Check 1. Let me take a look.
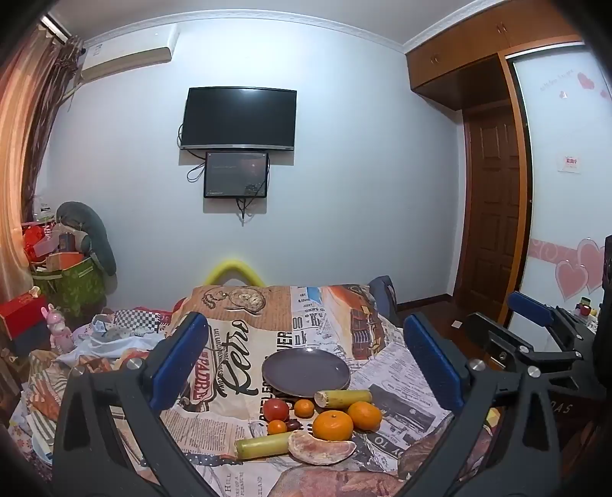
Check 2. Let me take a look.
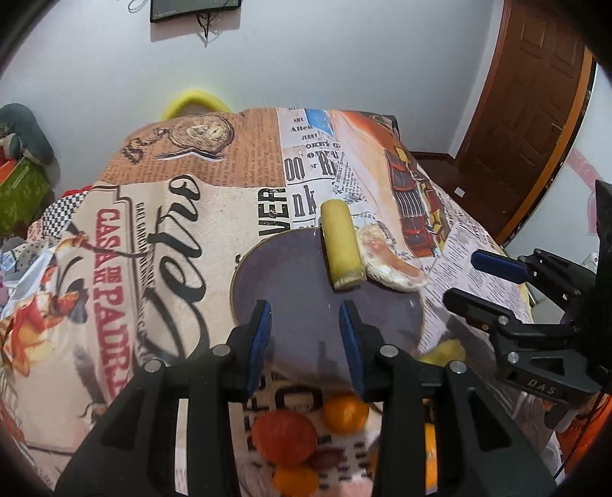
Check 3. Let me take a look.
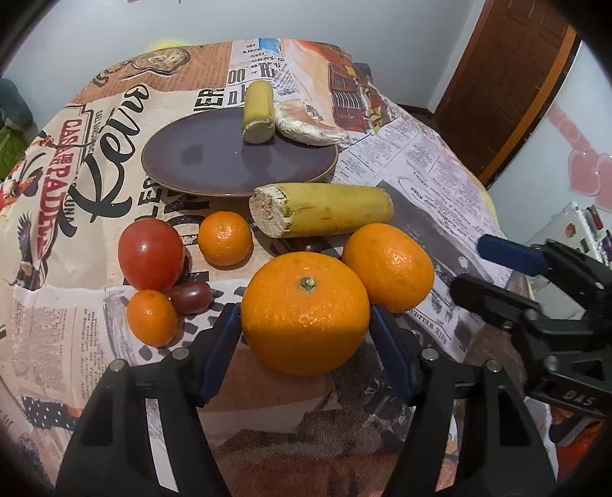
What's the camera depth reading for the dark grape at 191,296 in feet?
0.4
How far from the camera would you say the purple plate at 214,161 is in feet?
0.7
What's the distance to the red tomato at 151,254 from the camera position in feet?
0.4
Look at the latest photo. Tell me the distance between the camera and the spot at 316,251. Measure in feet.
0.6
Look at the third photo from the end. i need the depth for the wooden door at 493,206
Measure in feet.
5.3
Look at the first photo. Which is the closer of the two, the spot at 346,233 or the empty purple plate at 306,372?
empty purple plate at 306,372
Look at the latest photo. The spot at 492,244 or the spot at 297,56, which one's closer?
spot at 492,244
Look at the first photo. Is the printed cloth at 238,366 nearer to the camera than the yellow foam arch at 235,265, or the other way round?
printed cloth
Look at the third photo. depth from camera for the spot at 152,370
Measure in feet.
0.2
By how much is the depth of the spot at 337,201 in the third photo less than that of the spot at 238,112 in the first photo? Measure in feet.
3.7
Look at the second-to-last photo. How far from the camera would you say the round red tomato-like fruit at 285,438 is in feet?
0.4
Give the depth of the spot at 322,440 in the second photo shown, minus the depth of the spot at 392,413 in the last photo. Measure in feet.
0.1
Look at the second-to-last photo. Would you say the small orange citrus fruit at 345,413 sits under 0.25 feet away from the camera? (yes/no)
No
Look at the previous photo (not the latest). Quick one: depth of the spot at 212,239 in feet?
0.9
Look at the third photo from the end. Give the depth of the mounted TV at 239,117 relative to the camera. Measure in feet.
4.2
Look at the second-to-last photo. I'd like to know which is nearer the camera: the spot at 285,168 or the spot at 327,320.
spot at 327,320
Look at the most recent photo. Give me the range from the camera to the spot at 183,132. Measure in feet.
0.7
